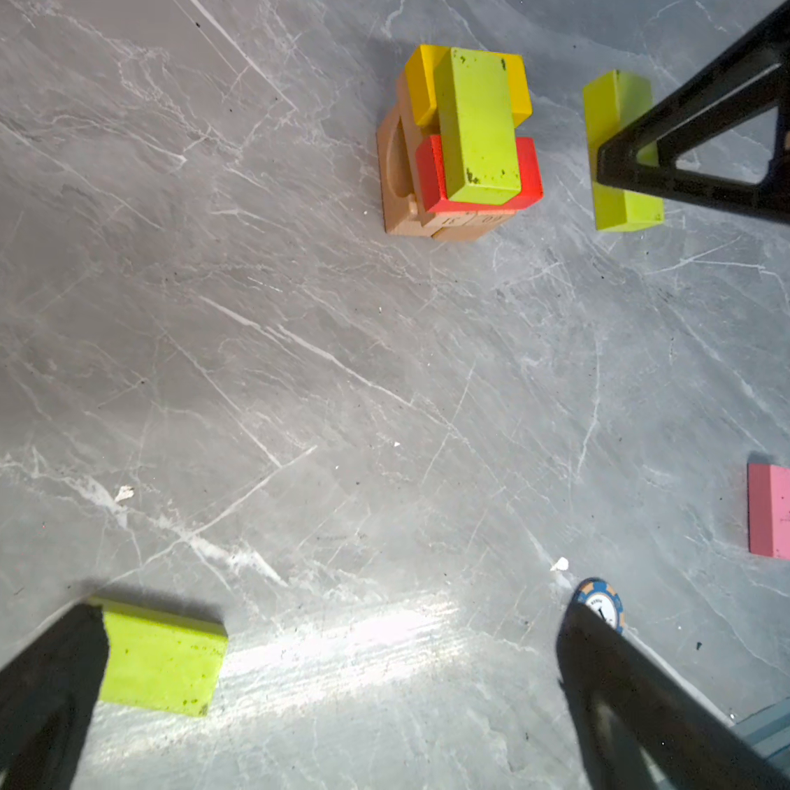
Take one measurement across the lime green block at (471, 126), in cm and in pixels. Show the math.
True size: about 3.4 cm
Endpoints: (440, 130), (513, 122)
Size in pixels = sqrt((513 - 440)^2 + (130 - 122)^2) = 73 px
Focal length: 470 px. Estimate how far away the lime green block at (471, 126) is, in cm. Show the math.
Depth = focal length * true size / size in pixels = 470 * 3.4 / 73 = 21.9 cm
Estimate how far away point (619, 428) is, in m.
0.31
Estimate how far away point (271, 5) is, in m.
0.26
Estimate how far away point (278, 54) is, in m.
0.26
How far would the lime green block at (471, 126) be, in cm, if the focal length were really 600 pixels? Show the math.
Depth = focal length * true size / size in pixels = 600 * 3.4 / 73 = 27.9 cm
